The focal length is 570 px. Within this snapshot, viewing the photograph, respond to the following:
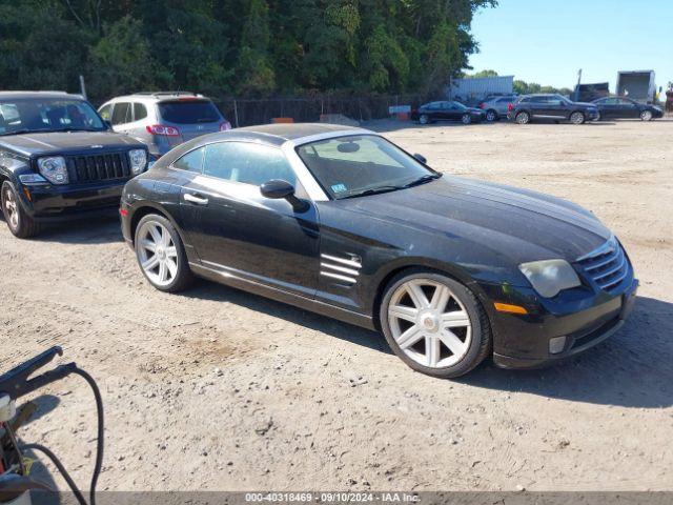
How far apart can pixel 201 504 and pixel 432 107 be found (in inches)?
1294

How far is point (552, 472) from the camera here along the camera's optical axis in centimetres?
281

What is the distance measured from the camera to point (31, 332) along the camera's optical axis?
4.51m

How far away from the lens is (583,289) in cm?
349

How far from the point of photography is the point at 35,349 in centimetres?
421

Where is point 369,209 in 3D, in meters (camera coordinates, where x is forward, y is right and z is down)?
(4.06, 0.23, -0.30)

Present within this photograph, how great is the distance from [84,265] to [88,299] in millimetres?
1152

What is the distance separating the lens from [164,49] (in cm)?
2995

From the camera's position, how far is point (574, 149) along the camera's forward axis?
56.2 feet

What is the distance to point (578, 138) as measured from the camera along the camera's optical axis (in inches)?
836

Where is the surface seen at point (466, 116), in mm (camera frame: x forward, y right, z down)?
(32969, 7460, -7822)

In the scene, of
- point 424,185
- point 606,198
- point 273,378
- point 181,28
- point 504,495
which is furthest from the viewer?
point 181,28

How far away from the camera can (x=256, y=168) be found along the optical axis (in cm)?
469

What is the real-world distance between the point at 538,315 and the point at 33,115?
25.2 feet

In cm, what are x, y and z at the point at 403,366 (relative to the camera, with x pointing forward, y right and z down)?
(389, 45, 77)

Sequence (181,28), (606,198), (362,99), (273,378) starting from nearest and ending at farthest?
(273,378) → (606,198) → (181,28) → (362,99)

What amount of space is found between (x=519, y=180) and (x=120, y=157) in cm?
741

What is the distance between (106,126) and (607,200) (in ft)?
26.0

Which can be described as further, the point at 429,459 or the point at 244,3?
the point at 244,3

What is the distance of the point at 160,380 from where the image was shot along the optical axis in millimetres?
3768

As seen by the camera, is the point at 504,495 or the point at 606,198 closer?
the point at 504,495

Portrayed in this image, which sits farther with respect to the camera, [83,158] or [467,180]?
[83,158]

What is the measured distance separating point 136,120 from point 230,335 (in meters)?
7.46
